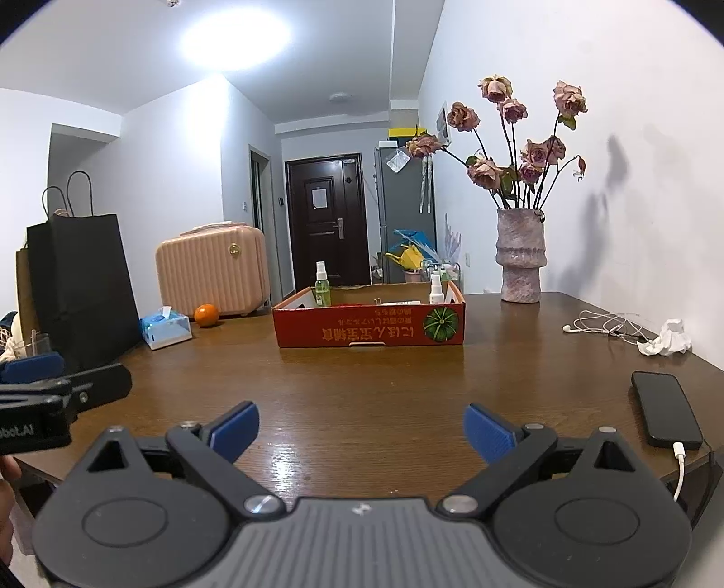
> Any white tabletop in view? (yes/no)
No.
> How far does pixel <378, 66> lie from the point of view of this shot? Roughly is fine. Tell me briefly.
Around 274 centimeters.
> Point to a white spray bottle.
<435, 290>
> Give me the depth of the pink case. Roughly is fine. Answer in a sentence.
That's 81 centimeters.
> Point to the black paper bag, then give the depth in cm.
<82, 281>, 50 centimeters
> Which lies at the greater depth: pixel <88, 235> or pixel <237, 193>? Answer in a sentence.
Pixel <237, 193> is farther.
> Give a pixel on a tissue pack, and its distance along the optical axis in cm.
<165, 328>, 64 centimeters
